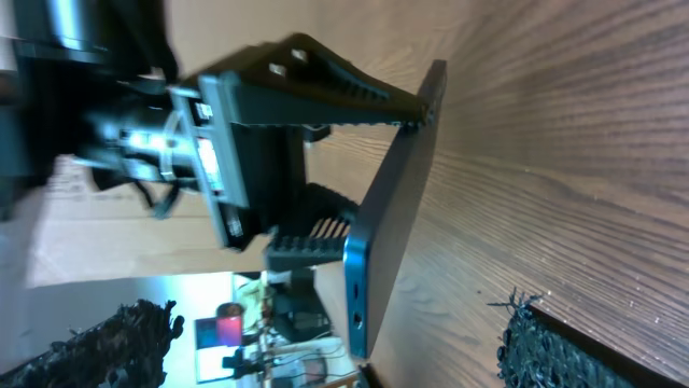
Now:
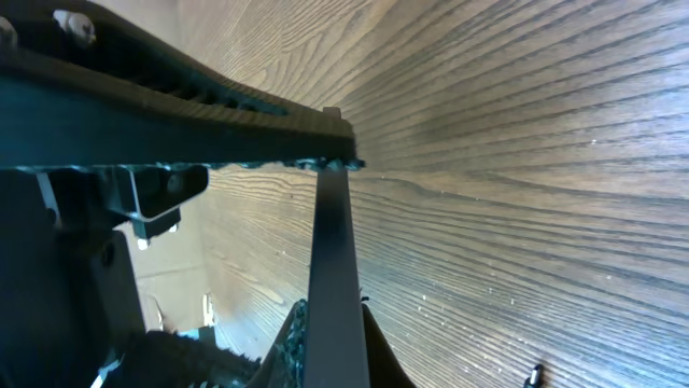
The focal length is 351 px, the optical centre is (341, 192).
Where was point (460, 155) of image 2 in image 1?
[626, 166]
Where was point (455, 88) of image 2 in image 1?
[639, 97]
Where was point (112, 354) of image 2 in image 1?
moved
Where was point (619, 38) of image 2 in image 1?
out of view
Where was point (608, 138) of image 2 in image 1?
out of view
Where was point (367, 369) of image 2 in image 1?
on the gripper
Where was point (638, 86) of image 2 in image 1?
out of view
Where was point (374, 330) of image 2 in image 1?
on the gripper
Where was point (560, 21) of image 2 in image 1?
out of view
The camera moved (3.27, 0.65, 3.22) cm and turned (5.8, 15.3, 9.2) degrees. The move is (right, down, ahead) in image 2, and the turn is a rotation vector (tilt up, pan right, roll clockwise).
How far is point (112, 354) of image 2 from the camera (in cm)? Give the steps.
Same point in image 1: it moved, so can't triangulate
Depth by eye ≈ 12.2 cm
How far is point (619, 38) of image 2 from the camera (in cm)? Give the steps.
Same point in image 1: out of view, so can't triangulate
Depth by eye ≈ 13.0 cm
